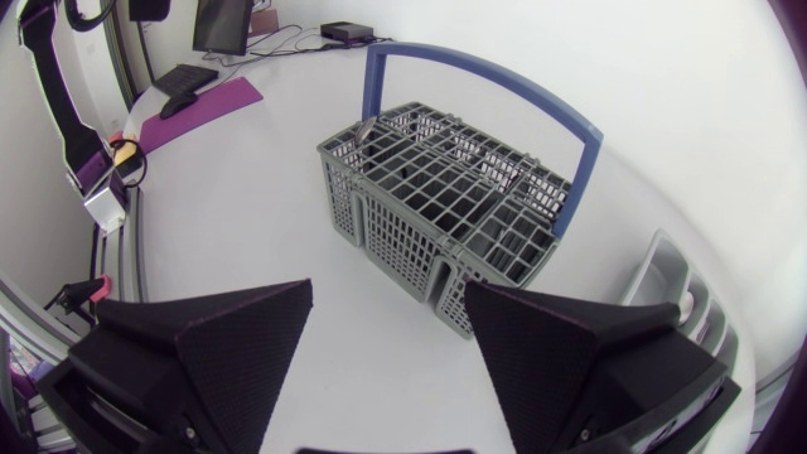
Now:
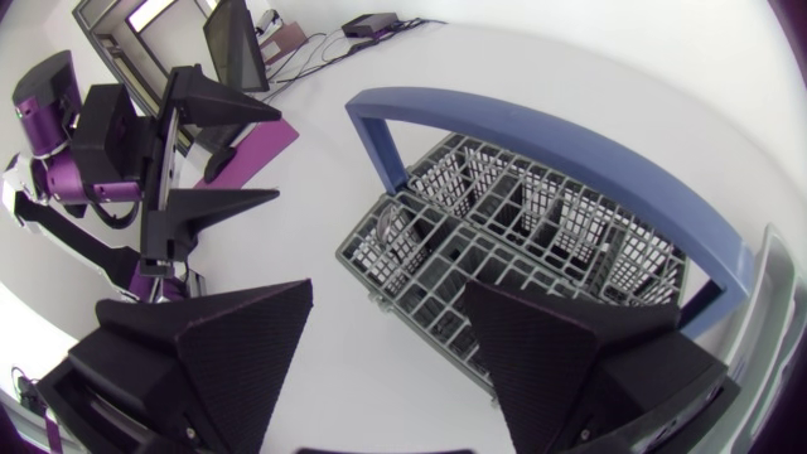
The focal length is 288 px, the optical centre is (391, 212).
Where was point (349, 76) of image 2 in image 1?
[318, 66]
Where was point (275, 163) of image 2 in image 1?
[235, 114]
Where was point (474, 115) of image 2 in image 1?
[451, 58]
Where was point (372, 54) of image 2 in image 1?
[340, 57]
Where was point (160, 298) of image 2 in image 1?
[106, 189]
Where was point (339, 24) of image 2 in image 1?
[319, 23]
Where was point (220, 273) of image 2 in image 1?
[160, 191]
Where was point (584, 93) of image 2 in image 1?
[511, 125]
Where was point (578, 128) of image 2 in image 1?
[500, 70]
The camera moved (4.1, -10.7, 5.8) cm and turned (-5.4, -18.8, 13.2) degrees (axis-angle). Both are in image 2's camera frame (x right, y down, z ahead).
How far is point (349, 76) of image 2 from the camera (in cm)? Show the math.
Same point in image 1: (318, 66)
Lens distortion: too large to triangulate
Estimated depth ≈ 70.6 cm
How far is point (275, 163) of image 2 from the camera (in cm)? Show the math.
Same point in image 1: (235, 114)
Lens distortion: too large to triangulate
Estimated depth ≈ 57.2 cm
